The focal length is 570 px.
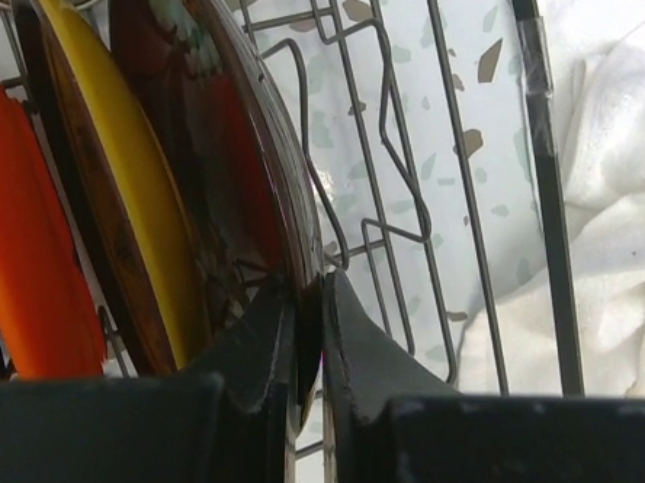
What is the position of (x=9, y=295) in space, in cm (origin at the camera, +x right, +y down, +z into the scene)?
(-6.0, 1.0, 10.9)

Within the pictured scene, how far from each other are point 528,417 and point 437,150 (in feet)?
0.92

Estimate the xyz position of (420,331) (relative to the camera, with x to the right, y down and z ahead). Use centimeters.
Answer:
(5.4, 4.9, 31.8)

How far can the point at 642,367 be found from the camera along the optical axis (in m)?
0.33

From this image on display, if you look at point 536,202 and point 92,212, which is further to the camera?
point 536,202

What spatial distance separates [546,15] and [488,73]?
0.04 meters

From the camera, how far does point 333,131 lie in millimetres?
281

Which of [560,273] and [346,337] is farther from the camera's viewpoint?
[560,273]

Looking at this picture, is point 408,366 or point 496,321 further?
point 496,321

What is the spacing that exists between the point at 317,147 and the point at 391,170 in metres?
0.04

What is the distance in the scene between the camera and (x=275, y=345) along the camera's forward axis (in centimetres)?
9.2

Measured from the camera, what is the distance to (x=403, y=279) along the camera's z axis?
1.011 ft

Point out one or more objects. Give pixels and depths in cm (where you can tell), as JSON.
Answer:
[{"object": "yellow plate", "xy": [116, 174], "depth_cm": 11.2}, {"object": "dark plate", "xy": [218, 100]}]

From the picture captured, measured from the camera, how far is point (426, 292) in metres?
0.32

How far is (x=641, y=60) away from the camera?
30.9 cm

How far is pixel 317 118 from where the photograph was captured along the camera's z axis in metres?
0.28

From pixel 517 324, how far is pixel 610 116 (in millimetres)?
122

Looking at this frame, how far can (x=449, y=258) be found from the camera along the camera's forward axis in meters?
0.32
